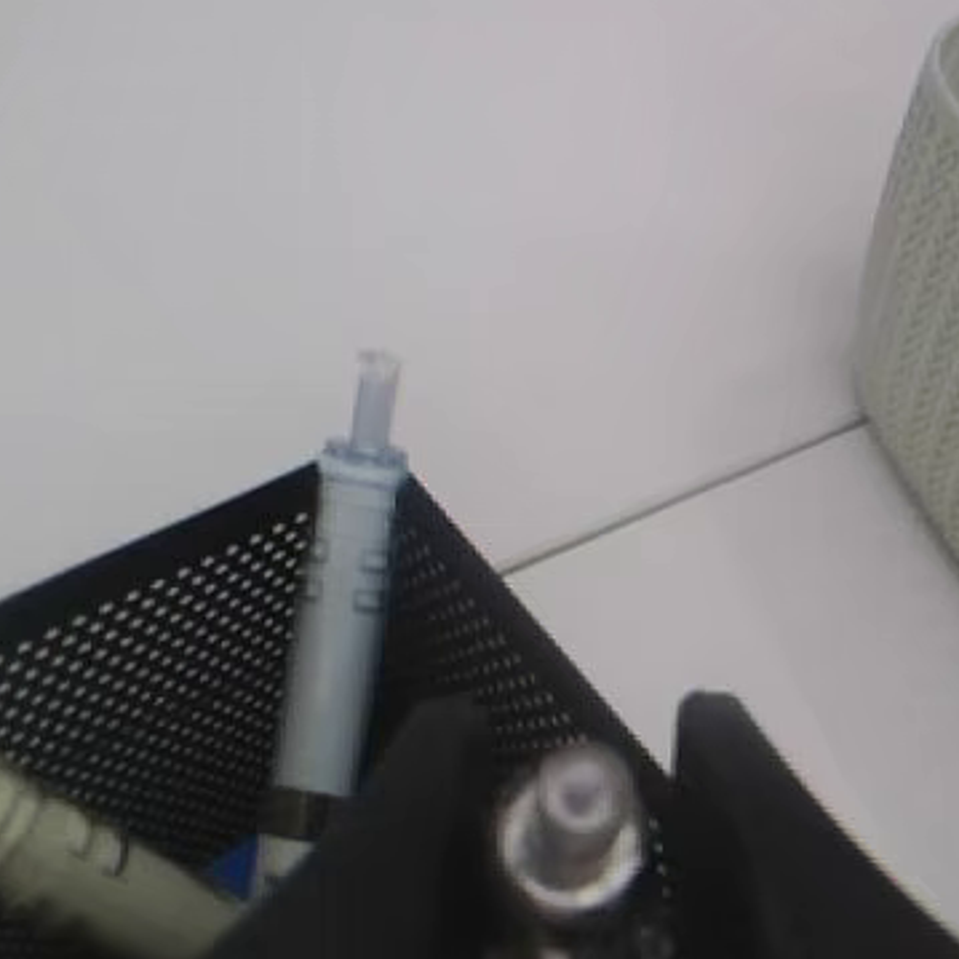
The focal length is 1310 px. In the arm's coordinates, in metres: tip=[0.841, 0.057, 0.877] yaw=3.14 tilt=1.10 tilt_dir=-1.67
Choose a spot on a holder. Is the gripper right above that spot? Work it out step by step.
Holder: at (100, 679)
Where the gripper would land: below the picture
Gap right in the picture ≈ -0.052 m
Gap up in the picture ≈ 0.027 m
Picture right, in the arm's axes = (cos(yaw), sin(yaw)) = (cos(3.14), sin(3.14)) = (-1.000, 0.002)
Picture up, in the arm's axes = (-sin(yaw), cos(yaw)) = (-0.002, -1.000)
Move = gap right × picture right + gap up × picture up = -0.052 × (-1.000, 0.002) + 0.027 × (-0.002, -1.000) = (0.052, -0.027) m
Goal = tip + move = (0.841, 0.057) + (0.052, -0.027) = (0.893, 0.030) m
Distance to move = √(0.052² + (-0.027)²) = 0.059 m
Lined up (within 0.02 m)? 0.059 ≥ 0.02, so no
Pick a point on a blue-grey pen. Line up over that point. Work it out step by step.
Blue-grey pen: at (345, 572)
Where the gripper would land: below the picture
Gap right in the picture ≈ -0.024 m
Gap up in the picture ≈ 0.034 m
Picture right, in the arm's axes = (cos(yaw), sin(yaw)) = (cos(3.14), sin(3.14)) = (-1.000, 0.002)
Picture up, in the arm's axes = (-sin(yaw), cos(yaw)) = (-0.002, -1.000)
Move = gap right × picture right + gap up × picture up = -0.024 × (-1.000, 0.002) + 0.034 × (-0.002, -1.000) = (0.024, -0.034) m
Goal = tip + move = (0.841, 0.057) + (0.024, -0.034) = (0.865, 0.023) m
Distance to move = √(0.024² + (-0.034)²) = 0.042 m
Lined up before the move (within 0.02 m)? 0.042 ≥ 0.02, so no
